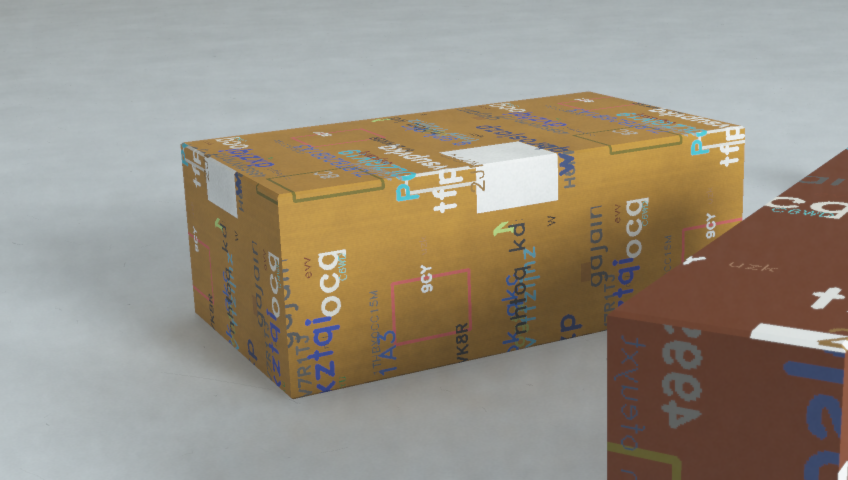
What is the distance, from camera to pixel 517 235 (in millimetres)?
412

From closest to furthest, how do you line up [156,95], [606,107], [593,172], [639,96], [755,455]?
[755,455], [593,172], [606,107], [639,96], [156,95]

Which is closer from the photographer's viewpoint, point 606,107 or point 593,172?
point 593,172

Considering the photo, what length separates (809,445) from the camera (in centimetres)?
19.7

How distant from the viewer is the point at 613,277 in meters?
0.433

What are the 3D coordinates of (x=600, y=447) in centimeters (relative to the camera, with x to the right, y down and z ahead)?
(4.7, 5.5, 35.0)

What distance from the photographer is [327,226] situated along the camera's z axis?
1.252 ft

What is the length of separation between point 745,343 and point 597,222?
22.8 cm

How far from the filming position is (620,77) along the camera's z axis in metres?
0.953

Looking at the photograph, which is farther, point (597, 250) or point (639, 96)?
point (639, 96)

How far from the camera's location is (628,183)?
42.7 centimetres

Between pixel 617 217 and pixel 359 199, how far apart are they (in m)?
0.093

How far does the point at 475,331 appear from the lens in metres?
0.413

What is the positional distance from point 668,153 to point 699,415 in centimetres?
23.6

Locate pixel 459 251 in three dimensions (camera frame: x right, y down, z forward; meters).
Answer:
(0.011, 0.004, 0.404)

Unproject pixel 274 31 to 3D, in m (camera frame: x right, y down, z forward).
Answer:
(-0.149, -0.208, 1.316)

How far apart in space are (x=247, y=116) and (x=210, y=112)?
34 millimetres

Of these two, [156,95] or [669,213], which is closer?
[669,213]

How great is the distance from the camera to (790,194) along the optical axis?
27.7 centimetres

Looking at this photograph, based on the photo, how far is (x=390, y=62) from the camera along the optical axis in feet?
3.517

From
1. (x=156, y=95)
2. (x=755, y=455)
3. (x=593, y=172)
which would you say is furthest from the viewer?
(x=156, y=95)

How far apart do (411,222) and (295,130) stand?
0.090 metres

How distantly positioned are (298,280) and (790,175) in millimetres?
339
